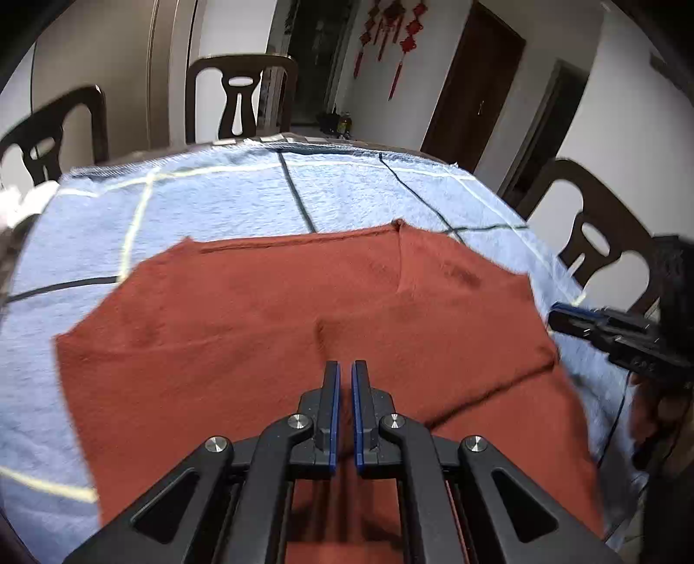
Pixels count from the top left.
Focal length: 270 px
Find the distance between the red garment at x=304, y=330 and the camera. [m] 0.152 m
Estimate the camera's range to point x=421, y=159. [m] 0.427 m
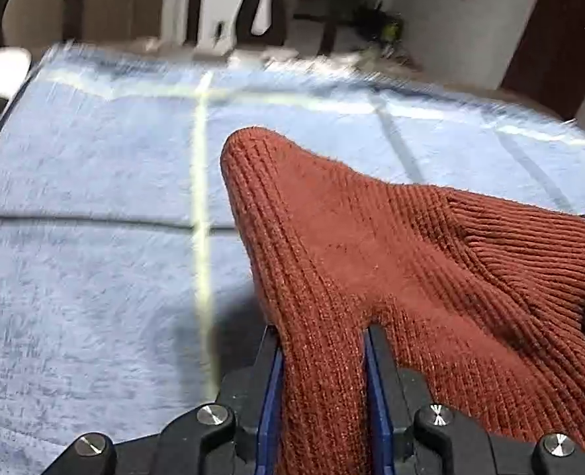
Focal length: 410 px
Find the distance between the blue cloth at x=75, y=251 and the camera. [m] 0.199 m
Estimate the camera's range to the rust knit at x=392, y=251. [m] 0.157 m
